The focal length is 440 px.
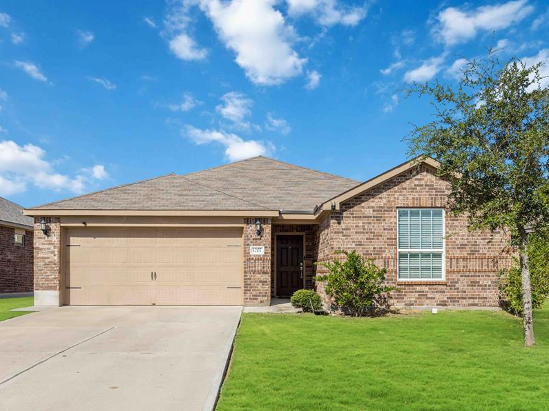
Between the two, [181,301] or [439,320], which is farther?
[181,301]

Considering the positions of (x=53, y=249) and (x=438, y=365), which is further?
(x=53, y=249)

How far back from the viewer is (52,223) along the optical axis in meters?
13.8

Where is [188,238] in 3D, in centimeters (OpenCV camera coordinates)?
(-279, 109, 1412)

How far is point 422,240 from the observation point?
1279 cm

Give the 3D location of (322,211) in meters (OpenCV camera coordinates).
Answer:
(1.41, 0.18, 13.20)

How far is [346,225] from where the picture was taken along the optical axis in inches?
500

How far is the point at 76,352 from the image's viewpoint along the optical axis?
708 cm

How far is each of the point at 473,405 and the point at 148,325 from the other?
283 inches

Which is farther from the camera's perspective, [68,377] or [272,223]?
[272,223]

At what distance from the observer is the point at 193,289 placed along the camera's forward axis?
14.0 metres

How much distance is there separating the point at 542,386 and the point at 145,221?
11.3 metres

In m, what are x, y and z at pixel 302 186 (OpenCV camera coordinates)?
(1.13, -0.76, 17.96)

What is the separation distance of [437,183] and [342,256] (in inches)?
136

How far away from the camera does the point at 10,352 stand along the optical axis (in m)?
7.14

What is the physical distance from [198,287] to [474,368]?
931 centimetres

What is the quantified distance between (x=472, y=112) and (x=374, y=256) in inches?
214

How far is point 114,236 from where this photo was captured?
1402 cm

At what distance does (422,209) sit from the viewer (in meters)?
12.8

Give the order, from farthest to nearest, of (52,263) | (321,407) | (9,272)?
(9,272)
(52,263)
(321,407)

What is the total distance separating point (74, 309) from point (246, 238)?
557 cm

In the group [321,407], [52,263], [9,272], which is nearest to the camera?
[321,407]

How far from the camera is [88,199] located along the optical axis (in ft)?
46.7
